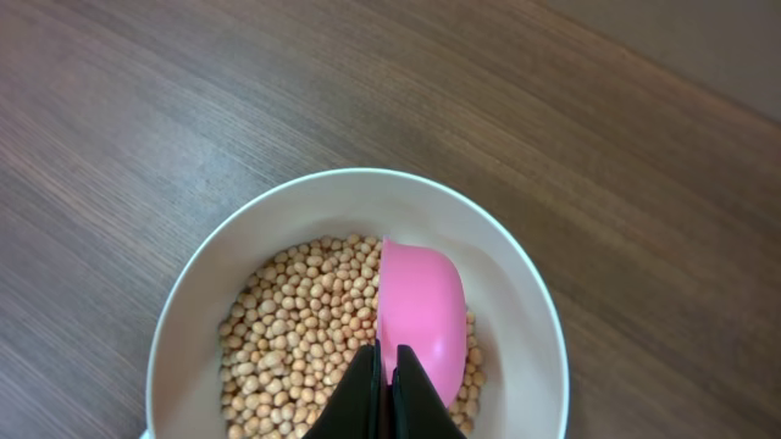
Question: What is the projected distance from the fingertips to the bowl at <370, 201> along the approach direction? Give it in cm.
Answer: ~11.6 centimeters

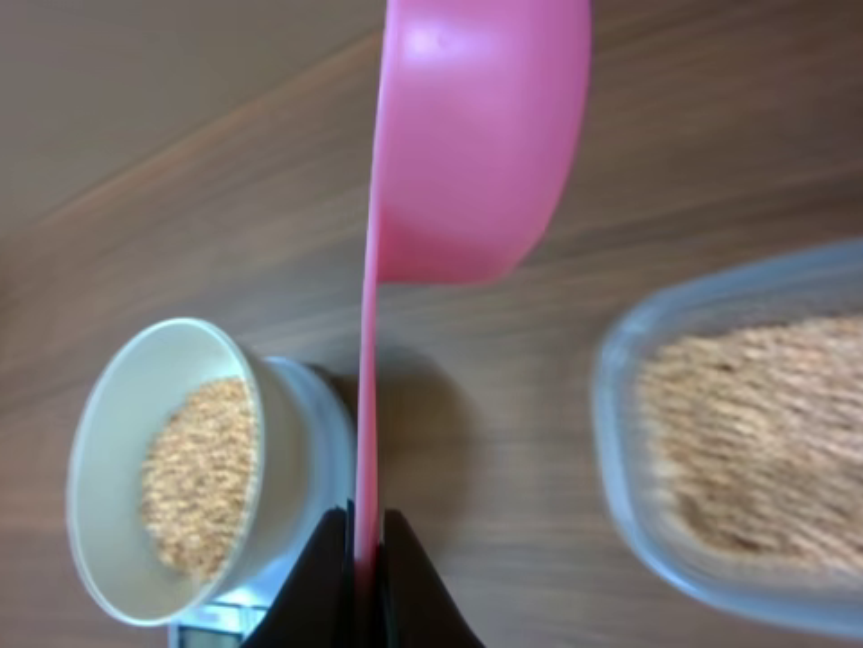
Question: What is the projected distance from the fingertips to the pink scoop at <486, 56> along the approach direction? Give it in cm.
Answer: ~3.6 centimeters

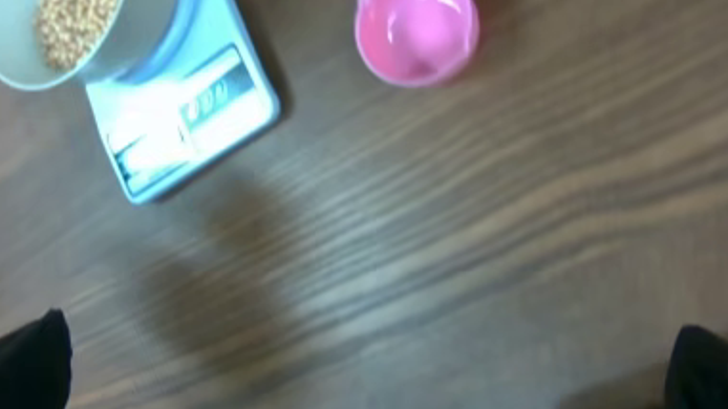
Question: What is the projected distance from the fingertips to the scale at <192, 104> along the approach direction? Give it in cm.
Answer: ~34.6 centimeters

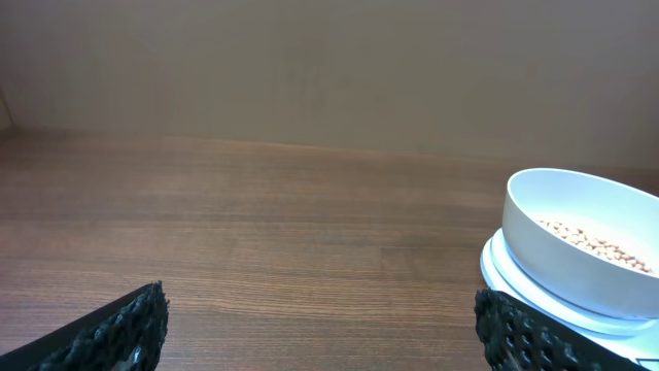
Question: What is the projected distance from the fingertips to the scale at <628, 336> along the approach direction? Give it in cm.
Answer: ~12.0 centimeters

